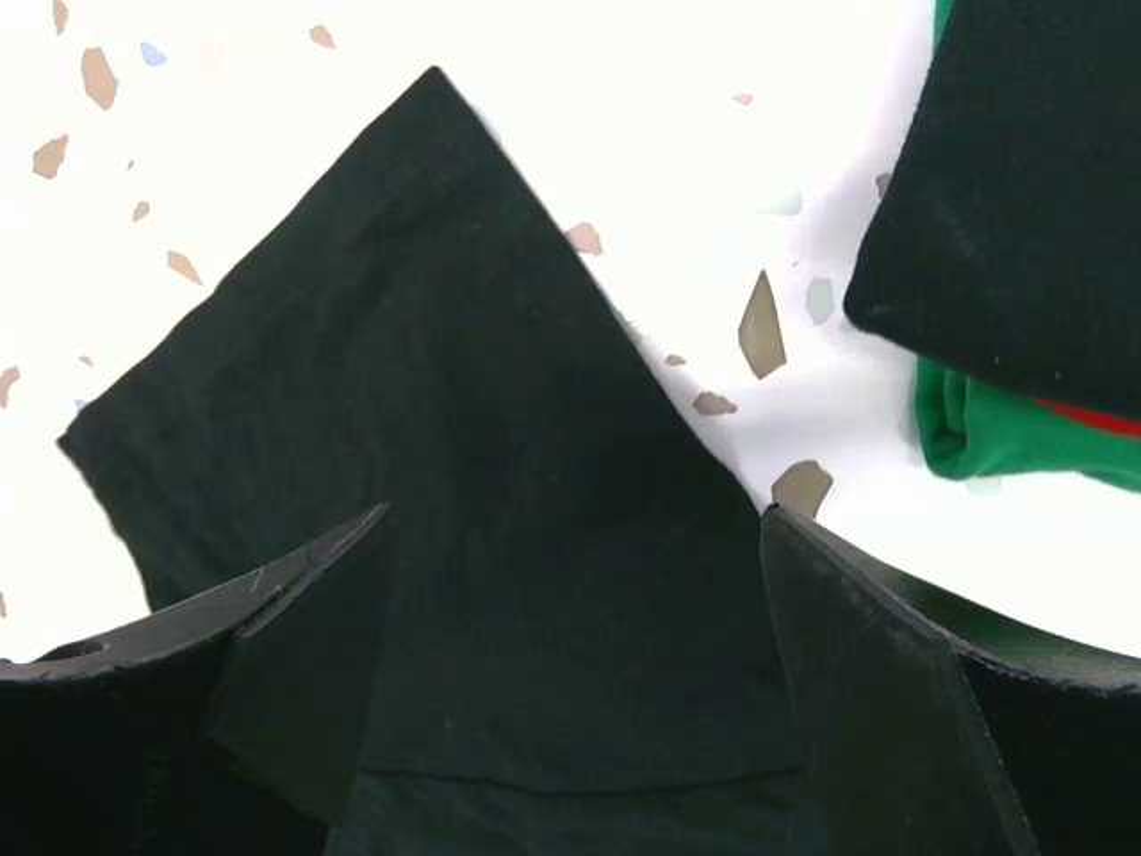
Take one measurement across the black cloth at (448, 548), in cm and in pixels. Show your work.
True span ≈ 20.0 cm
Edges: (244, 259), (621, 792)
Span in the image = √((621 − 244)² + (792 − 259)²) = 653 px
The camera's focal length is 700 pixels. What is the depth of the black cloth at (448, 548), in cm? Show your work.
Distance = focal length × true span / span in the image = 700 × 20.0 / 653 = 21.4 cm
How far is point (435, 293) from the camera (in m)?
0.200
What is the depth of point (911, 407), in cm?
17.9
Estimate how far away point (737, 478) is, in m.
0.192
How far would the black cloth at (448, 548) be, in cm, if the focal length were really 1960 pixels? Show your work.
Distance = focal length × true span / span in the image = 1960 × 20.0 / 653 = 60.0 cm
